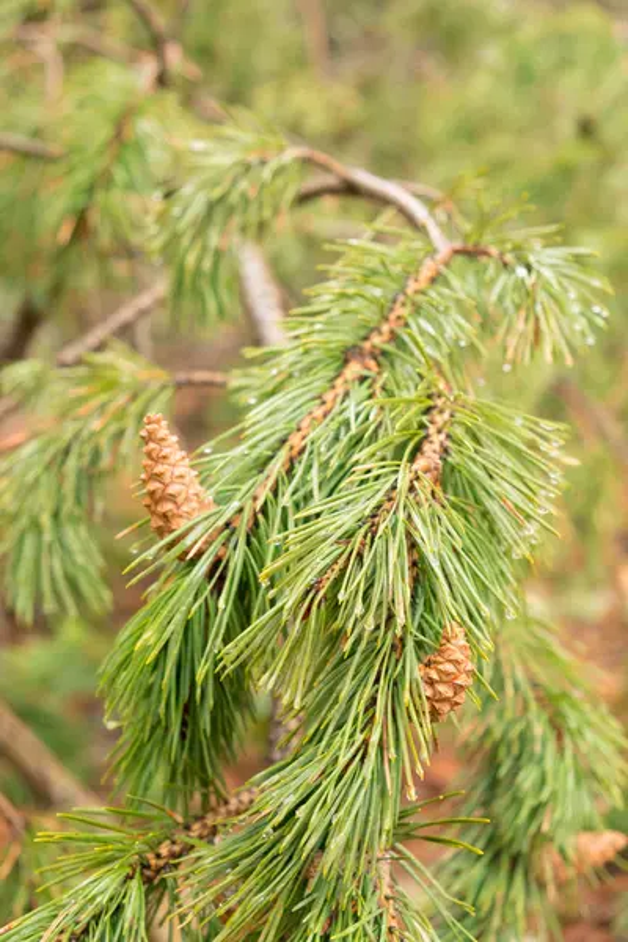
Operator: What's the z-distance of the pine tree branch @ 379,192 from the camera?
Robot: 574 mm
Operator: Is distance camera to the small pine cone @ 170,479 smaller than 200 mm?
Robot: no
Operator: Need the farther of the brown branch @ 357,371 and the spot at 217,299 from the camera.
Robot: the spot at 217,299
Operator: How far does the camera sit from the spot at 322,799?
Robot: 384 mm
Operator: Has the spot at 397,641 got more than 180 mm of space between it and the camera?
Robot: yes
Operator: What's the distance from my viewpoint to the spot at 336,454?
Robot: 425 mm
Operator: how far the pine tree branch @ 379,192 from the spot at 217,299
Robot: 99 mm
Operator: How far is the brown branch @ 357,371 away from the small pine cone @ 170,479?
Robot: 76 mm
